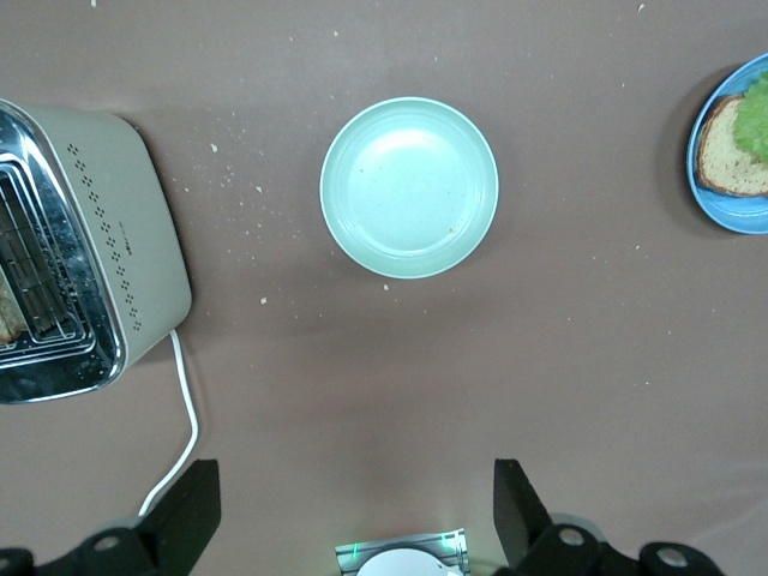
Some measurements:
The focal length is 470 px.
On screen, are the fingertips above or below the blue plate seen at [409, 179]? In the image, the fingertips are below the blue plate seen at [409, 179].
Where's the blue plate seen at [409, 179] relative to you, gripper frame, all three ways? 0.034 metres right, 0.159 metres up and 0.382 metres forward to reach the blue plate seen at [409, 179].
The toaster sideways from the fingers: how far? Just about 0.232 metres left.
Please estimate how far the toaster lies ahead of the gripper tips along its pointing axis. About 0.221 metres along the axis.
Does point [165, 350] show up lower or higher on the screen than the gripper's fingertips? Point [165, 350] is higher in the photo.
